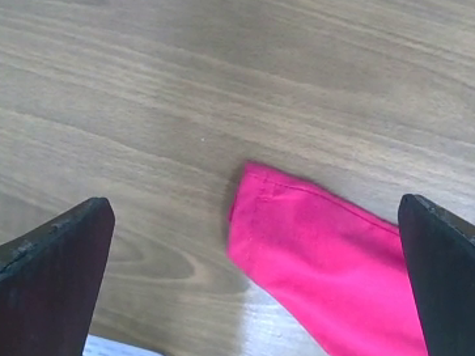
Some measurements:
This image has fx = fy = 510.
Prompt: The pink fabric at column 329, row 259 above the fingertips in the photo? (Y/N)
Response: N

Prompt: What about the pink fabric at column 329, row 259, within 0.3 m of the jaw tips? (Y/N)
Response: Y

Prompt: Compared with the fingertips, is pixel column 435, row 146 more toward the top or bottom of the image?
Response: top

